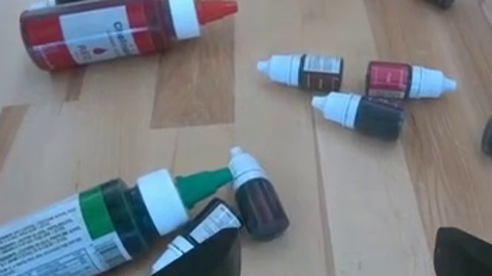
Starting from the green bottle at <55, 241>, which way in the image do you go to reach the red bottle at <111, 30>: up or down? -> up
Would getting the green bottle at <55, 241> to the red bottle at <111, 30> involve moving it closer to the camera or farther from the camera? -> farther
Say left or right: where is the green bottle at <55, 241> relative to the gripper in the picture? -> left
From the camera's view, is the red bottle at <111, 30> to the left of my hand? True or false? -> True
